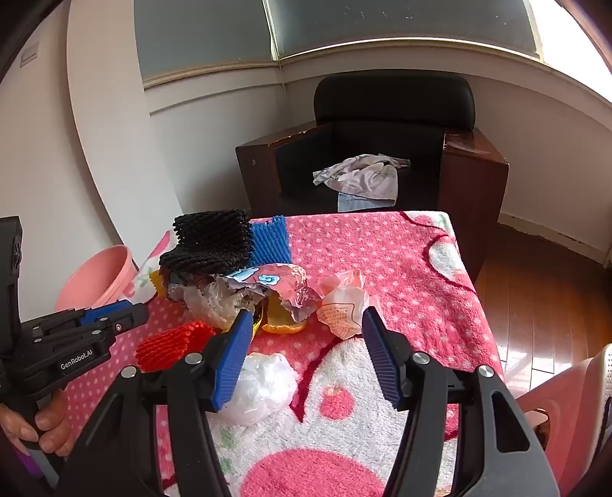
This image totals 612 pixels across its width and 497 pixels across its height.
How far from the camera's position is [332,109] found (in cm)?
104.5

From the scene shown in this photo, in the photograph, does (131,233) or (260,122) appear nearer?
(131,233)

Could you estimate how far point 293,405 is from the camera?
0.166m

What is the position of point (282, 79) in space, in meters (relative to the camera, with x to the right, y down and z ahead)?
(-0.169, -1.142, 1.255)

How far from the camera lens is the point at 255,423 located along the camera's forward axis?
153mm

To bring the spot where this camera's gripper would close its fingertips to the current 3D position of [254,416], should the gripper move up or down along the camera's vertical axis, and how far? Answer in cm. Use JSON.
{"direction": "down", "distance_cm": 7.1}

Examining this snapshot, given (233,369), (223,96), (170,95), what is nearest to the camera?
(233,369)

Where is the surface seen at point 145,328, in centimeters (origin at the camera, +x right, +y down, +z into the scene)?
(-21.4, 10.2, 24.7)

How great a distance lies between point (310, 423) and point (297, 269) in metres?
0.161

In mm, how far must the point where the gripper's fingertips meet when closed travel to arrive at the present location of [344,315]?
70

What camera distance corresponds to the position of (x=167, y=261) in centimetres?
21.6

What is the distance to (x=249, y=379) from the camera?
14.1cm

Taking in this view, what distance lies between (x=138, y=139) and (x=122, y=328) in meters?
0.784

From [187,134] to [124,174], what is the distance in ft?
1.540

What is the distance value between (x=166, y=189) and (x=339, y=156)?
0.793 metres

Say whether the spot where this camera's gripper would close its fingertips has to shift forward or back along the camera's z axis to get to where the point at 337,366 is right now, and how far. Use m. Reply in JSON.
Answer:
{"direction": "forward", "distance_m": 0.062}

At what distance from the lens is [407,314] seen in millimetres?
220

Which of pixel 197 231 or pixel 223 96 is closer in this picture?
pixel 197 231

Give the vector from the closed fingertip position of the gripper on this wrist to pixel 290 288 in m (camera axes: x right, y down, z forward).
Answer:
(-0.017, -0.003, 0.088)

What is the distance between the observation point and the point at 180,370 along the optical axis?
0.215 feet

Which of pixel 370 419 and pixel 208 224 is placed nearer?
pixel 370 419

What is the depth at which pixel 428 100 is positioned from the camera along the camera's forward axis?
78.4 centimetres

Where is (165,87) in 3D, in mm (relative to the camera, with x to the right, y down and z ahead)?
(-640, -738, 721)

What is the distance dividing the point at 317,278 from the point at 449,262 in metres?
0.168

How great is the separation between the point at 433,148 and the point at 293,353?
3.258 feet

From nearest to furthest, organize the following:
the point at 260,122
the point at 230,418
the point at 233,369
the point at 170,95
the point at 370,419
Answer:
the point at 233,369 → the point at 230,418 → the point at 370,419 → the point at 170,95 → the point at 260,122

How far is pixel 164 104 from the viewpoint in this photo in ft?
2.499
